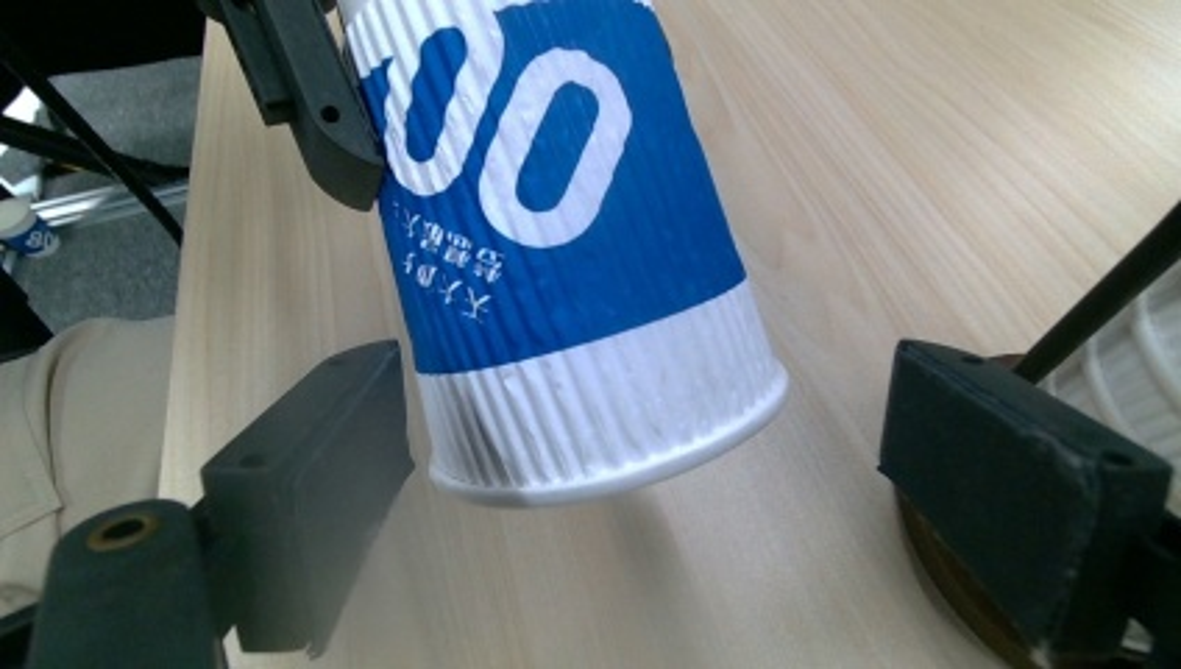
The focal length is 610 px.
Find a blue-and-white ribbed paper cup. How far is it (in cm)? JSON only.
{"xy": [600, 369], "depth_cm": 9.5}
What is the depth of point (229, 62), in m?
0.34
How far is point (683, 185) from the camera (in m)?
0.10
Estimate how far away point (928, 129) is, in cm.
28.9
